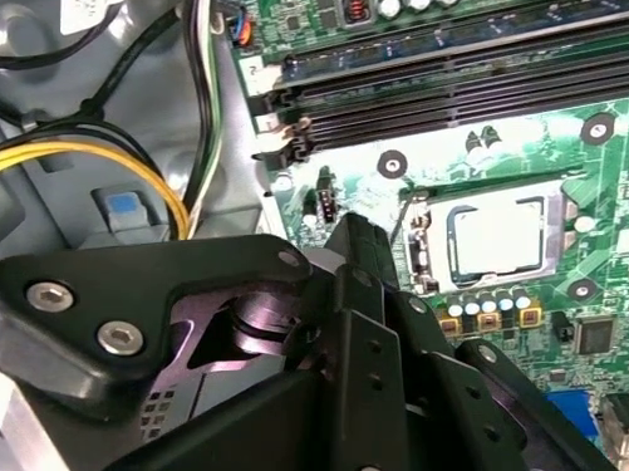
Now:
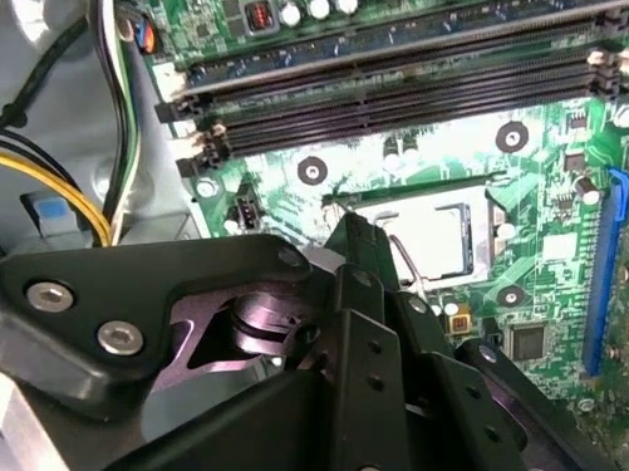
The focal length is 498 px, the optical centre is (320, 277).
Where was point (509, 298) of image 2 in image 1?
[579, 291]
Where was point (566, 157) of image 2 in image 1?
out of view
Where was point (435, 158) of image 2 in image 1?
[518, 151]
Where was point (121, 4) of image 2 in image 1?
out of view
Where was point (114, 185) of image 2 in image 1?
[196, 177]
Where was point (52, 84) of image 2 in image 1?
[132, 79]
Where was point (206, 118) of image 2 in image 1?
[292, 111]
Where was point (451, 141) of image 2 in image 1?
[536, 133]
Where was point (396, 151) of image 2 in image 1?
[480, 144]
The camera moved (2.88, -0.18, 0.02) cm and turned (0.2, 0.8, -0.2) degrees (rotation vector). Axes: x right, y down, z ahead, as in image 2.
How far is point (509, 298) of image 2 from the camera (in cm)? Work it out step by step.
Match in image 1: (579, 291)
Lens distortion: small
With the camera's turn undone = (579, 291) rotated by (-0.2, -0.8, 0.2) degrees = (570, 294)
Parallax in x = 570 - 509 = 61 px
Pixels from centre = 570 - 320 = 250 px
Depth = (focal length * move right - pixels from centre * move ahead) / parallax = (498 * 2.88 - 250 * 0.02) / 61 = (1434.24 - 5) / 61 = 1429.24 / 61 = 23.4 cm
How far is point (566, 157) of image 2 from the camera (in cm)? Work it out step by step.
Match in image 1: out of view, so can't triangulate
Depth by eye ~ 18.4 cm
